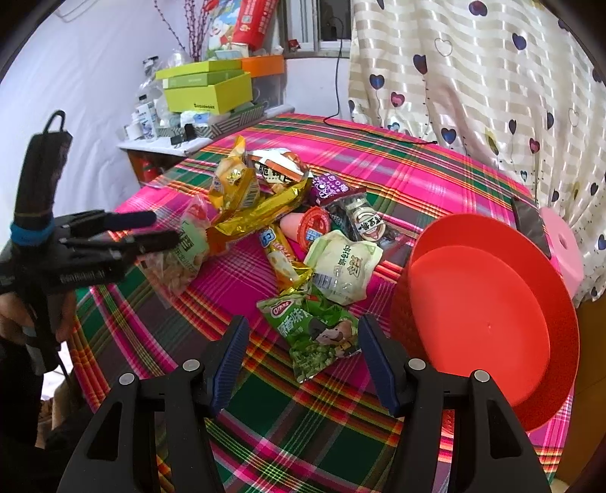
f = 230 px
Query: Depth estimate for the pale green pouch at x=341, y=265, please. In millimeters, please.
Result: 204 millimeters
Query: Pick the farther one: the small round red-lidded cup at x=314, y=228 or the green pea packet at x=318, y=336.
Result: The small round red-lidded cup
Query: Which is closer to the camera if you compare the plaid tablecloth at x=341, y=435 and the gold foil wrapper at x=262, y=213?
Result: The plaid tablecloth
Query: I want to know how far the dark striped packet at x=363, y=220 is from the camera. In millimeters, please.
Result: 248 millimeters
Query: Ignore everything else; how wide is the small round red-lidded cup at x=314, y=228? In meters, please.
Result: 0.043 meters
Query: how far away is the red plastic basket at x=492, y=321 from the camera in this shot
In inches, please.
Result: 6.5 inches
